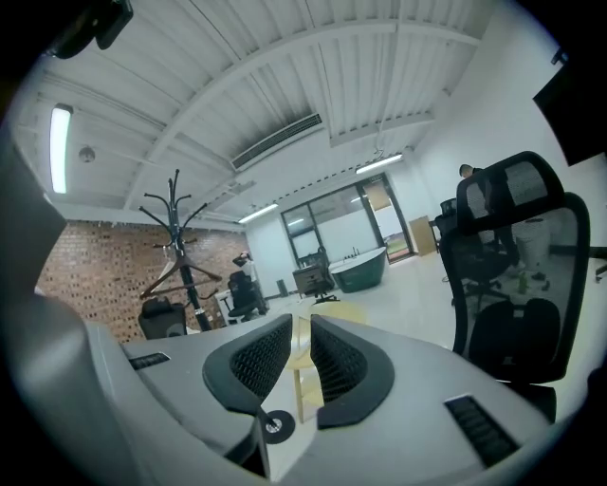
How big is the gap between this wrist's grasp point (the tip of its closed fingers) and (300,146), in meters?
2.857

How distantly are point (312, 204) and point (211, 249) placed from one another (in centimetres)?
390.5

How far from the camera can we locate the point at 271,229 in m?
5.684

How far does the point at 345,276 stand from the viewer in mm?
3423

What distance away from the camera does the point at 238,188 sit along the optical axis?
354.6 cm

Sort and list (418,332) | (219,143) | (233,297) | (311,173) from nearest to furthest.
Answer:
(418,332)
(219,143)
(233,297)
(311,173)

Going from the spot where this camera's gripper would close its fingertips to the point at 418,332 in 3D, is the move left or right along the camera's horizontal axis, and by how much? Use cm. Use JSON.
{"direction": "right", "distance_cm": 146.5}

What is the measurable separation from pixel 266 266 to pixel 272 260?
1.260ft

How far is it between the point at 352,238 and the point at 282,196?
117.35 inches

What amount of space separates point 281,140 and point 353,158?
2.807 metres

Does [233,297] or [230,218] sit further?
[230,218]

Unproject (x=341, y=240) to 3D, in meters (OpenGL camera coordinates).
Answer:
(1.597, 0.025, -5.137)

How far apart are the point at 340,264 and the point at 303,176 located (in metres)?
3.047

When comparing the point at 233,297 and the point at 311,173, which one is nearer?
the point at 233,297

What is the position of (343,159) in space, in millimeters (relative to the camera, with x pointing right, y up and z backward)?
(1358, 2415, -3859)

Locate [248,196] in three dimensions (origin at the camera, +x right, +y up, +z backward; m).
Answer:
(-1.572, 1.396, -4.319)

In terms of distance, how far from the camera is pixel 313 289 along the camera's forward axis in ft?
10.156

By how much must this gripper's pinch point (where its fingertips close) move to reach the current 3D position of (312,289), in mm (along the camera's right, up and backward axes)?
(325, -1016, -2970)

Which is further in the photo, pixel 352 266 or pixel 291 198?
pixel 291 198

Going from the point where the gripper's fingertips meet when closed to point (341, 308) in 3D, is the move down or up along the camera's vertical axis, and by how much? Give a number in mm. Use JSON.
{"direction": "down", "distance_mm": 442}

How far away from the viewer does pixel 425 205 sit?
3822mm

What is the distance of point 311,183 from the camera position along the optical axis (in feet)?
16.025

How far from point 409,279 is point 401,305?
44.77 inches

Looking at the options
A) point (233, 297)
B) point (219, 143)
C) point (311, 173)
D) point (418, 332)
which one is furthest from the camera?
point (311, 173)

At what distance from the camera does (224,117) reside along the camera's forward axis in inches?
64.37

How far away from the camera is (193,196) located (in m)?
3.176

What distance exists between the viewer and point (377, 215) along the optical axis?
15.704 feet
